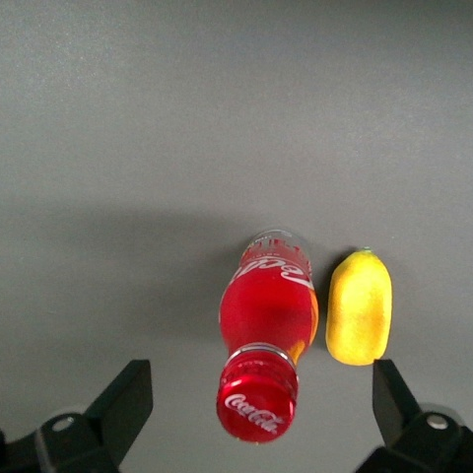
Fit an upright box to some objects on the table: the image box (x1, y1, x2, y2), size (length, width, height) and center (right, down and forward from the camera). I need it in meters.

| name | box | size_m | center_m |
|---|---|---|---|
| red coca-cola bottle | [217, 231, 318, 442] | [0.042, 0.034, 0.179] | [0.019, 0.027, 0.201] |

